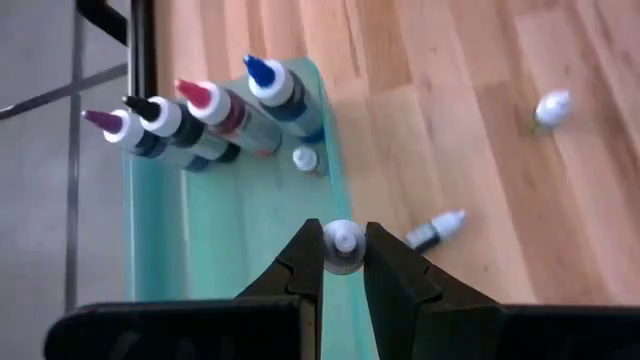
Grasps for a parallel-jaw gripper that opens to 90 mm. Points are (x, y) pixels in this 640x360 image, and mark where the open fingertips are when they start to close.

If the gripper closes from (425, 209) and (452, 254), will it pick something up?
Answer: Yes

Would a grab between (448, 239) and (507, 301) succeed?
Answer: No

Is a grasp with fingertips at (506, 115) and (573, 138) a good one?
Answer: Yes

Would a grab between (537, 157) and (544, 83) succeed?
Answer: Yes

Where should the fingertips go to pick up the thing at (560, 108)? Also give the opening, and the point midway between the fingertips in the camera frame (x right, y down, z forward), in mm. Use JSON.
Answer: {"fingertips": [[518, 105], [567, 135]], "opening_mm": 39, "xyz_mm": [160, -45, 232]}

